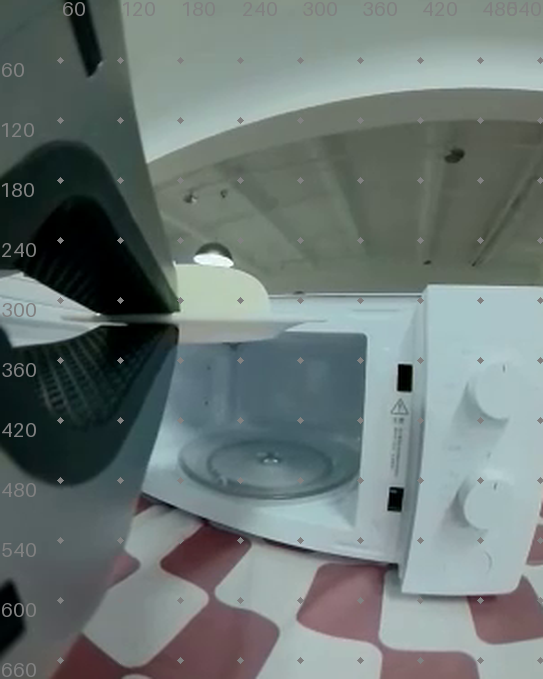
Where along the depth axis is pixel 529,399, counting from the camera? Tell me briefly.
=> About 132 millimeters from the camera.
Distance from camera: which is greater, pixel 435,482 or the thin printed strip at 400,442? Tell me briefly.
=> The thin printed strip at 400,442 is deeper.
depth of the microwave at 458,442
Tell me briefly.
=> 152 millimeters, roughly.
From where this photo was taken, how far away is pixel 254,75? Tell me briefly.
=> Looks like 1293 millimeters.
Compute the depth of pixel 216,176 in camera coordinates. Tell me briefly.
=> The depth is 3247 millimeters.
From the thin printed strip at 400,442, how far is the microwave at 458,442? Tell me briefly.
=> roughly 51 millimeters
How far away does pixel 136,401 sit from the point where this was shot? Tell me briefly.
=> Estimated at 79 millimeters.
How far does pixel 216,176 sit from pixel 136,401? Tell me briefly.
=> That's roughly 3884 millimeters.
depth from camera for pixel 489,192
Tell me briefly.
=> That's 2566 millimeters.
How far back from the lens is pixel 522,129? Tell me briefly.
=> Maybe 1550 millimeters.
